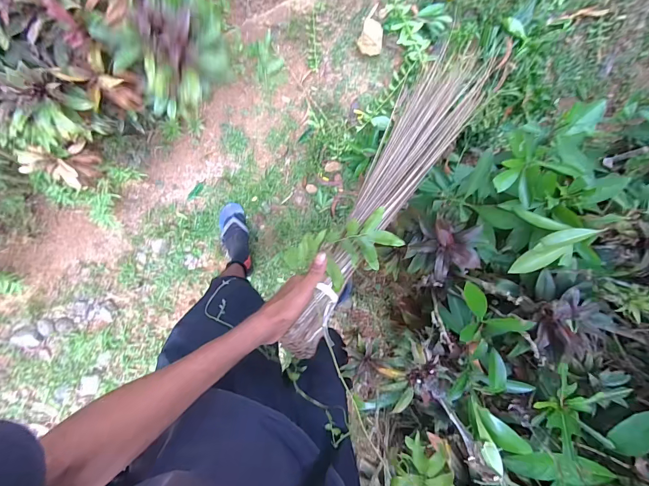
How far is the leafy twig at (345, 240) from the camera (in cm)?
53.3
